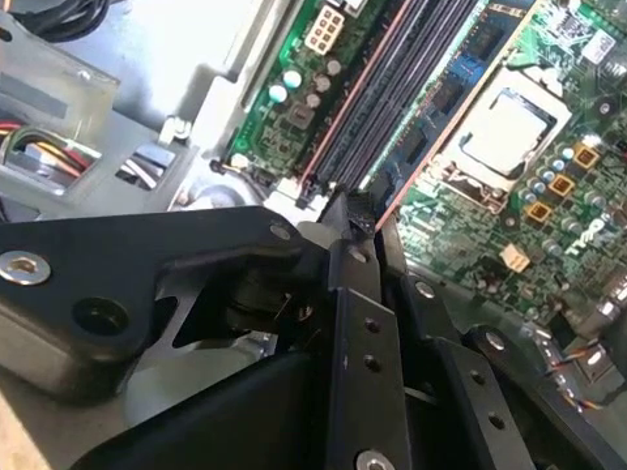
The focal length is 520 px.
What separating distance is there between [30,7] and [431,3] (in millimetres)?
188

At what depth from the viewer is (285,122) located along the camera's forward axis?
0.264 meters

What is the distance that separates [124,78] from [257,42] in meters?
0.072

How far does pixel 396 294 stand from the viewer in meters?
0.125

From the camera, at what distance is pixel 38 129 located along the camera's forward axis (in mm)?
222

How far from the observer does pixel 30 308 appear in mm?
66

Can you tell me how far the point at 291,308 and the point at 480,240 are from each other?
21.0 centimetres

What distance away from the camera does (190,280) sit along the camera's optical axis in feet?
0.304

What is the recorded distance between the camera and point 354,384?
7.5cm

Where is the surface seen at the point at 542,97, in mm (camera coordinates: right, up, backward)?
(114, 68, -252)

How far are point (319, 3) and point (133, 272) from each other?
0.194 meters

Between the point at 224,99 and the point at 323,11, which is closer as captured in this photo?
the point at 323,11

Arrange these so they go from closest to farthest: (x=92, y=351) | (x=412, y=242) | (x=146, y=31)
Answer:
(x=92, y=351) < (x=146, y=31) < (x=412, y=242)

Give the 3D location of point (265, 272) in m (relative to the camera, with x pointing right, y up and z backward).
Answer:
(-0.010, -0.008, -0.107)

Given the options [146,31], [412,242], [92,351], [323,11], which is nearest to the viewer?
[92,351]

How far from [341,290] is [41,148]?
23.3 cm

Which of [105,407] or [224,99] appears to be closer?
[105,407]

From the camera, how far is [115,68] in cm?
26.9

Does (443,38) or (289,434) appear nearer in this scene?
(289,434)

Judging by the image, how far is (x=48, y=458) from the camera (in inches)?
2.42

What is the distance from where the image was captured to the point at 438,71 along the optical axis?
0.249 m

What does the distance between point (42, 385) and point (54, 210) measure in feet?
0.432

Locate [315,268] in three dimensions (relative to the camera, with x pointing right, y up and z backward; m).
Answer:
(0.001, -0.008, -0.117)
